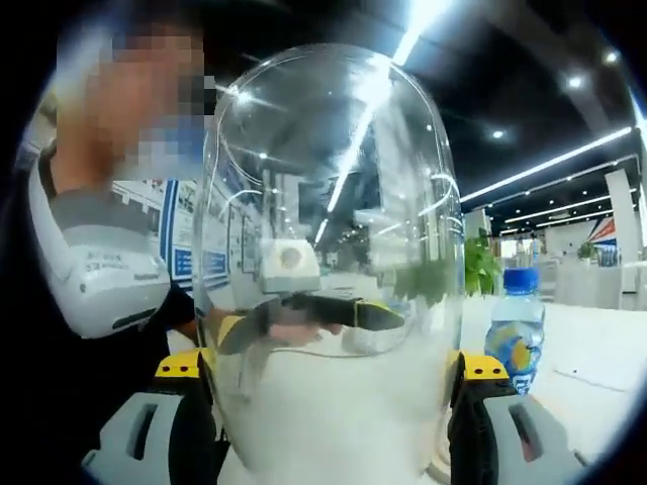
From the look of it, the spot at pixel (160, 244) is 1.4 m from the camera.
The distance from the camera to the spot at pixel (467, 261) is 0.5 m.
The distance from the camera to the spot at pixel (472, 101) is 1.7 m.
The camera is separated from the spot at pixel (166, 209) by 1.5 m.
Measured from the camera, the spot at pixel (477, 284) is 0.5 m away.
